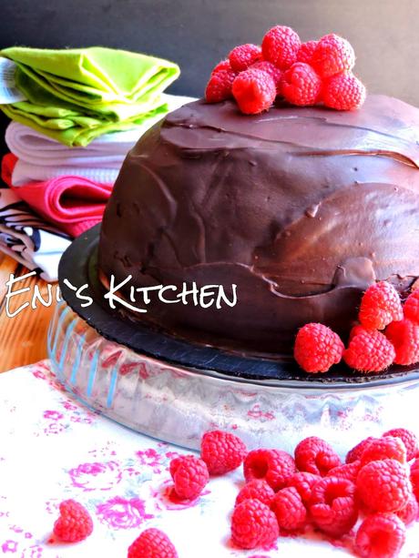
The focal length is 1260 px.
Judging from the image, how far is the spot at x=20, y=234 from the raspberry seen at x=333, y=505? 34.9 cm
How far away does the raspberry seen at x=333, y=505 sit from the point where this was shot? 52.1 cm
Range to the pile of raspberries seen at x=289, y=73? 60.4 cm
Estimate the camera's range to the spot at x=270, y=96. 59.6 cm
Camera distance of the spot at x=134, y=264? 61.2 cm
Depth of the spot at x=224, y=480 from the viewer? 56.7 cm
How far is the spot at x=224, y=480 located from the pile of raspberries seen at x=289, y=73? 19.5 cm
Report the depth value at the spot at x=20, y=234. 80.0 cm
